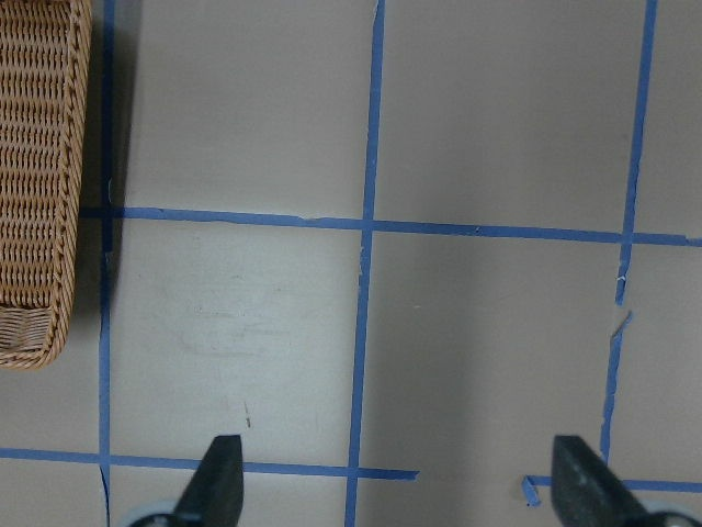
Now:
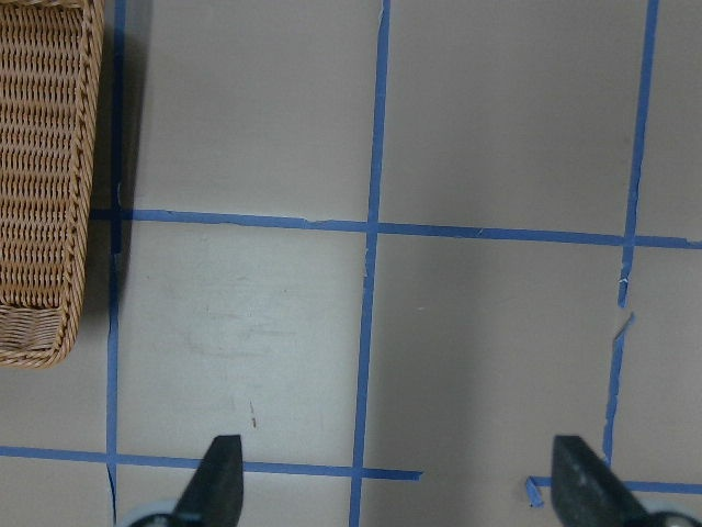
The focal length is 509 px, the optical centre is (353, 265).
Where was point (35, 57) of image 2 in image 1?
[22, 52]
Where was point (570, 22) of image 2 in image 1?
[569, 16]
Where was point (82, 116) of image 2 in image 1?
[71, 113]
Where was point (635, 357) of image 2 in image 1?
[633, 355]
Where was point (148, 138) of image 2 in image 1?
[139, 135]
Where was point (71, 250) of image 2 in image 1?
[61, 250]
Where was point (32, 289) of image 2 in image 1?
[22, 288]
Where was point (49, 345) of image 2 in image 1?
[39, 346]
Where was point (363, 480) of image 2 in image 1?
[359, 480]
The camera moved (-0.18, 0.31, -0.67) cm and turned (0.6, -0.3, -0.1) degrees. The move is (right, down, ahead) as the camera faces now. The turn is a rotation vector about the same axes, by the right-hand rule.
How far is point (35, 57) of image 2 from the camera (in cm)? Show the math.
In image 1: (22, 52)
Lens distortion: small
Without the rotation = (22, 52) rotated by (-0.6, 0.3, 0.1) degrees = (28, 58)
Parallax in x = 28 - 35 = -7 px, too small to triangulate
Depth ≈ 45.4 cm
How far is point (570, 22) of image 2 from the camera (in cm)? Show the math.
In image 1: (569, 16)
Lens distortion: small
Without the rotation = (569, 16) rotated by (-0.6, 0.3, 0.1) degrees = (571, 22)
Parallax in x = 571 - 570 = 1 px, too small to triangulate
Depth ≈ 45.6 cm
